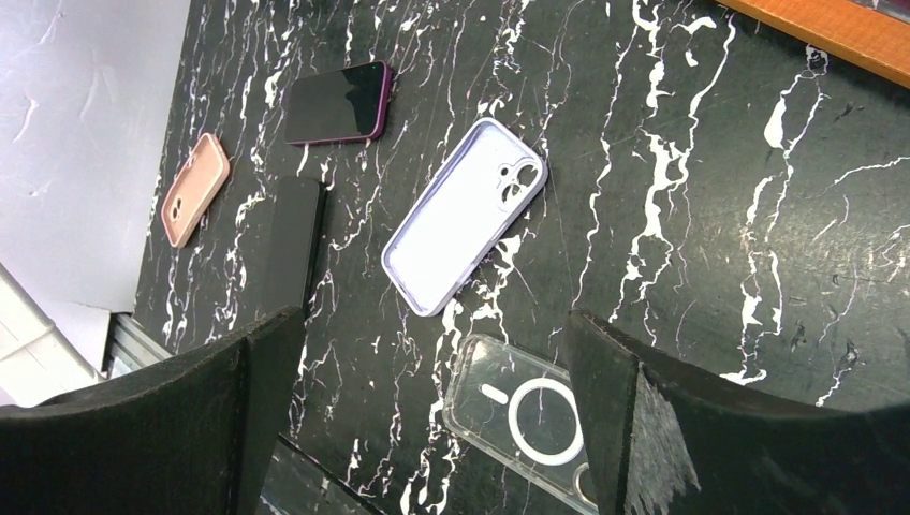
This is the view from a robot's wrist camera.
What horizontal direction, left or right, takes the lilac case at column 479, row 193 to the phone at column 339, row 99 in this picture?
left

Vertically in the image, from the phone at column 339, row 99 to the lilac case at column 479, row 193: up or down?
down

